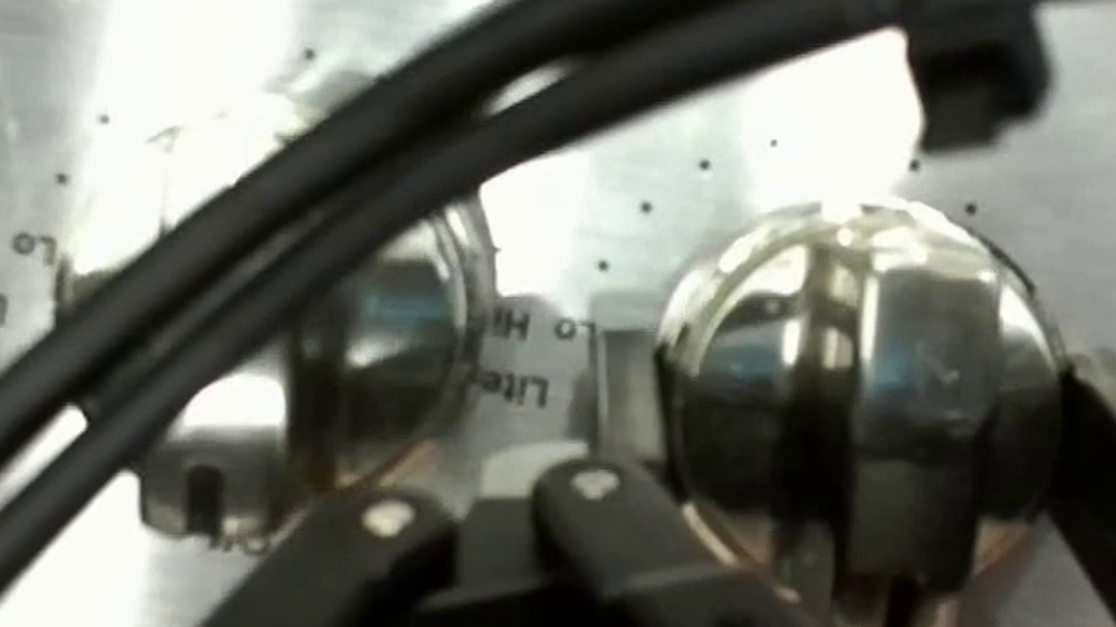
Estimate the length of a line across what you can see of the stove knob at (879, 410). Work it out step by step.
True size ≈ 5.0 cm
Edges: (682, 277), (1032, 513)
Size in pixels = √((1032 - 682)² + (513 - 277)²) = 422 px
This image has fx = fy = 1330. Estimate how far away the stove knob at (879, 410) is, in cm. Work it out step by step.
Distance from the camera = focal length · true size / size in pixels = 1330 · 5.0 / 422 = 15.8 cm
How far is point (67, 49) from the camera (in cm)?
17.2
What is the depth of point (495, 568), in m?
0.12
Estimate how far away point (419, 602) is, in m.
0.11
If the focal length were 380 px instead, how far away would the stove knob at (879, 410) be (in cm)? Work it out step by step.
Distance from the camera = focal length · true size / size in pixels = 380 · 5.0 / 422 = 4.5 cm
